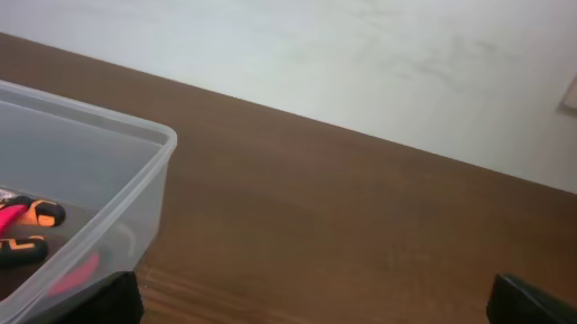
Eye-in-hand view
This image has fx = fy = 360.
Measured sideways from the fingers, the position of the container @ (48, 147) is twenty-two centimetres to the left.
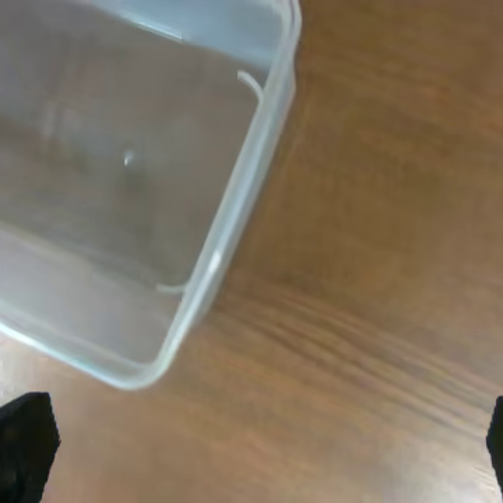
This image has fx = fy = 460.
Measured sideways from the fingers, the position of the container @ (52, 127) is fifteen centimetres to the left.
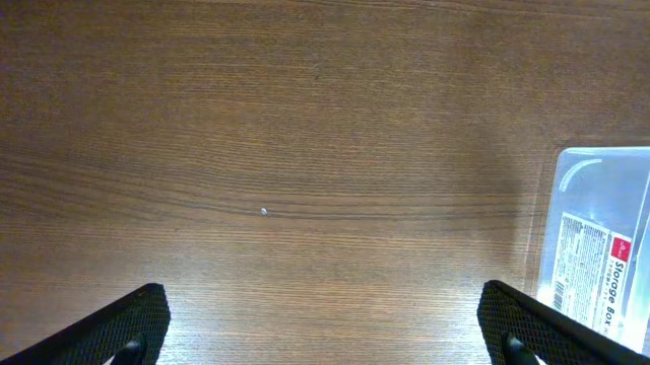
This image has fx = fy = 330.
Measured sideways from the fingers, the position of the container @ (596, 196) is twenty-three centimetres to the right.
